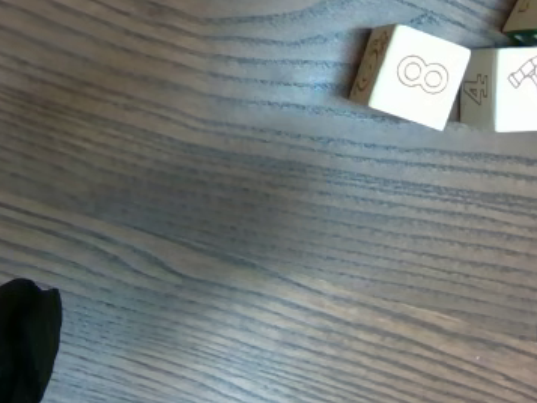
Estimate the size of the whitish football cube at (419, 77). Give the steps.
Physical size ≈ 3.6 cm
Opposite edges: (364, 58), (456, 90)
Size in pixels = √((456 − 364)² + (90 − 58)²) = 97 px
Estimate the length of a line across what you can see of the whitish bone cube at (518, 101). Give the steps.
Physical size ≈ 3.0 cm
Opposite edges: (518, 48), (518, 131)
Size in pixels = 131 − 48 = 83 px
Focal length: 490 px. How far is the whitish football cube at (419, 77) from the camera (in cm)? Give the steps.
Distance from the camera = focal length × physical size / size in pixels = 490 × 3.6 / 97 = 18.2 cm
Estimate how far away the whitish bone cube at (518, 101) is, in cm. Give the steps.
Distance from the camera = focal length × physical size / size in pixels = 490 × 3.0 / 83 = 17.7 cm
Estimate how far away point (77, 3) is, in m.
0.184
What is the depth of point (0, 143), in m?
0.188
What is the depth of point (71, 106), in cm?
18.9
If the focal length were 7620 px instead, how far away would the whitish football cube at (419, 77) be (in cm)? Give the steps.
Distance from the camera = focal length × physical size / size in pixels = 7620 × 3.6 / 97 = 282.8 cm
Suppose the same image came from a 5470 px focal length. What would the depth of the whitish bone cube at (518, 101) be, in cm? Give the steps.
Distance from the camera = focal length × physical size / size in pixels = 5470 × 3.0 / 83 = 197.7 cm
